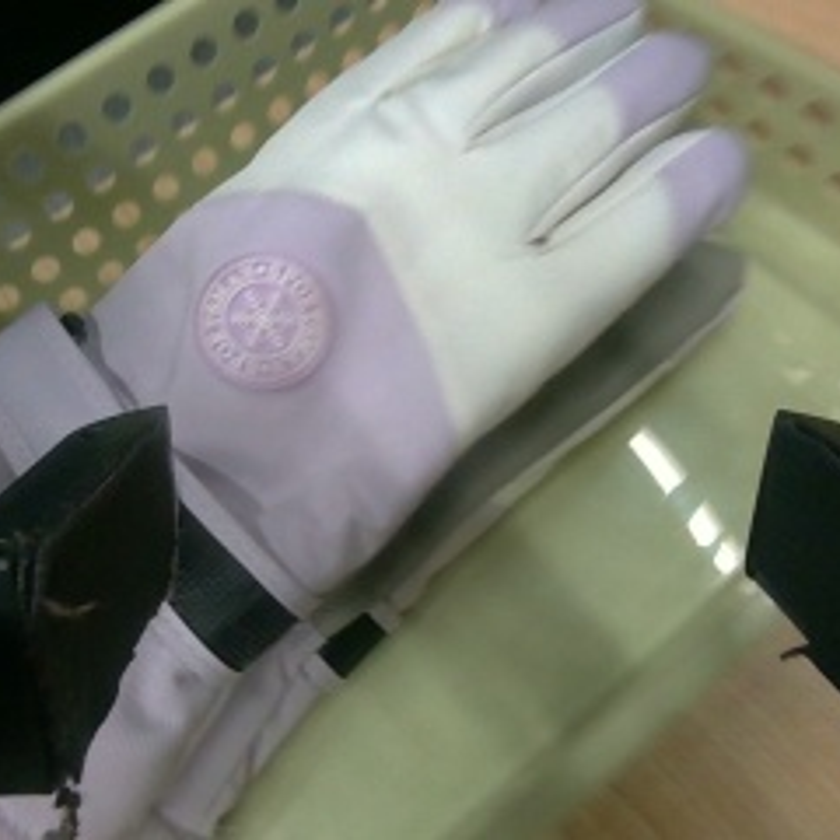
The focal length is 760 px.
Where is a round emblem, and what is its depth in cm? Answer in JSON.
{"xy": [260, 320], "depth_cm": 16.4}
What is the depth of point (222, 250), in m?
0.17
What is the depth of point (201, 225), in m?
0.18
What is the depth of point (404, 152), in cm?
17.4
